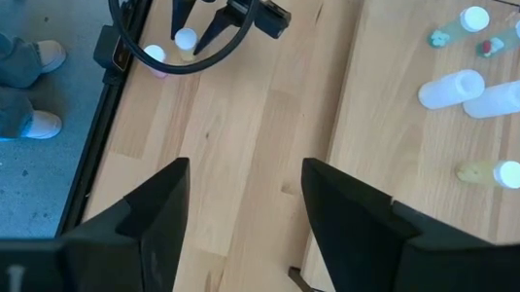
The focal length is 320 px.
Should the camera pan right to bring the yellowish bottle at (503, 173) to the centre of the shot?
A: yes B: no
A
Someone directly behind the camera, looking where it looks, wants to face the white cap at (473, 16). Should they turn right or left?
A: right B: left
A
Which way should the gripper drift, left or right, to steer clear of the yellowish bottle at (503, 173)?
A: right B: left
B
